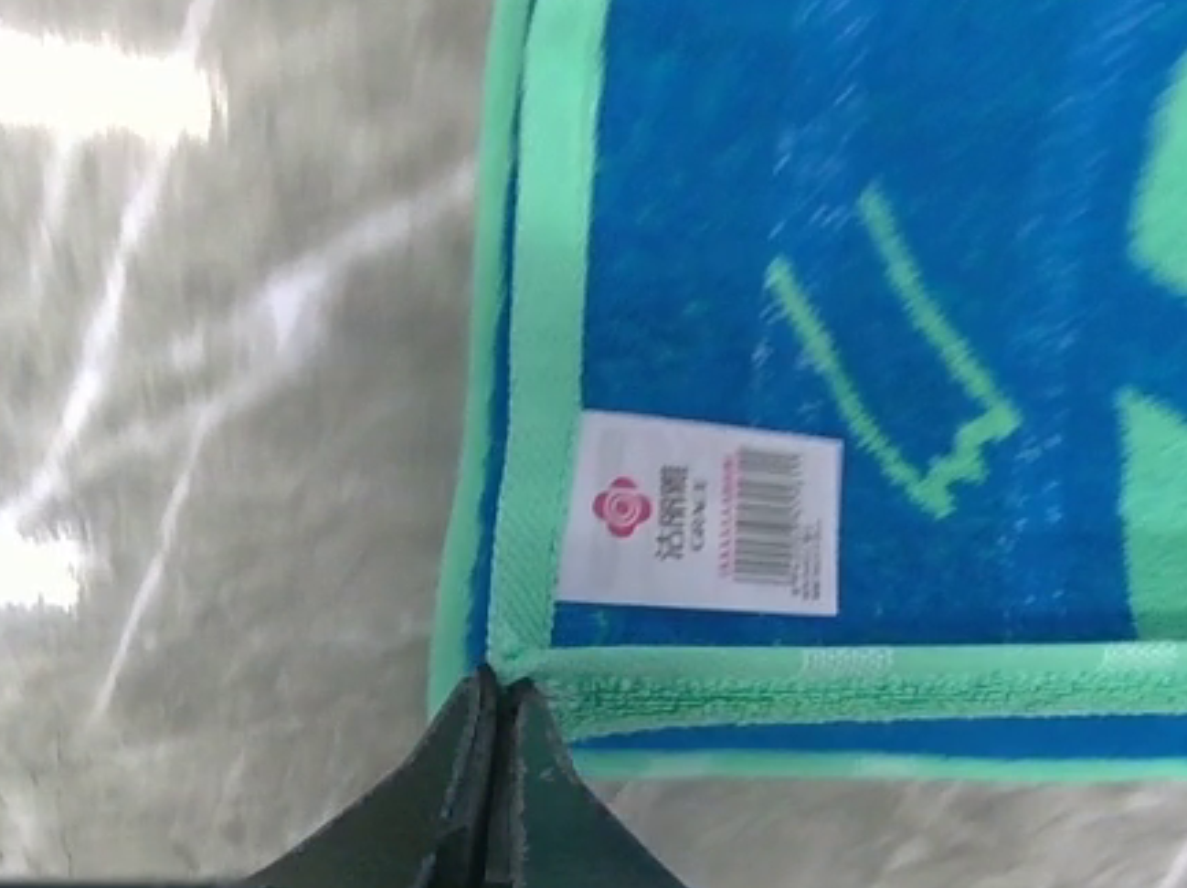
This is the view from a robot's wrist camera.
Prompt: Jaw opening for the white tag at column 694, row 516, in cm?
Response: I'd say 3.4 cm.

